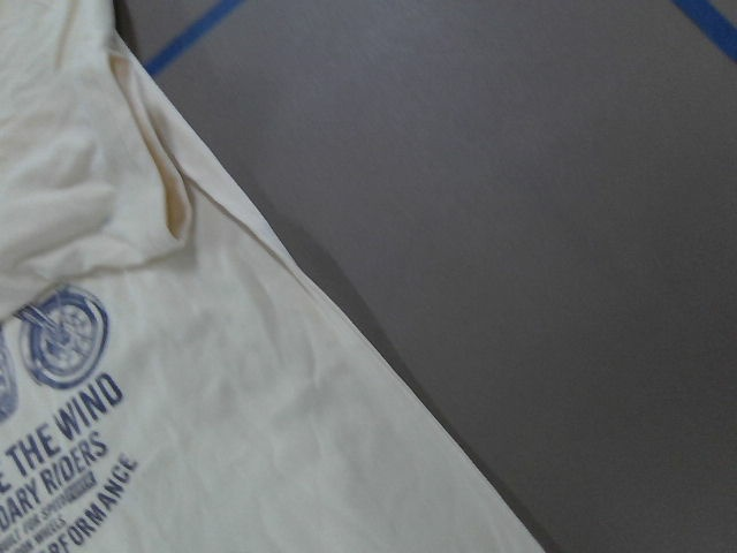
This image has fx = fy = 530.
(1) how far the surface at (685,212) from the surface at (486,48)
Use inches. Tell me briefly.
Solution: About 4 in, straight-line.
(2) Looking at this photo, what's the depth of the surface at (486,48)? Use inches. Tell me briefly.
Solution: The camera is 9 in from the surface at (486,48).
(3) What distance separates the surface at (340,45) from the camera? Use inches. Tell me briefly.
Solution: About 10 in from the camera.
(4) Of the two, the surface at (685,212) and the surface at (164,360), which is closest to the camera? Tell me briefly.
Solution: The surface at (685,212), it seems.
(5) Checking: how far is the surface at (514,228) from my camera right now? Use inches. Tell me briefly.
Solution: It's 9 in away.
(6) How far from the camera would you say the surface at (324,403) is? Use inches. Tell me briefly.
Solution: It's about 9 in away.
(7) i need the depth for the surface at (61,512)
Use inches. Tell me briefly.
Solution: I'd say 10 in.
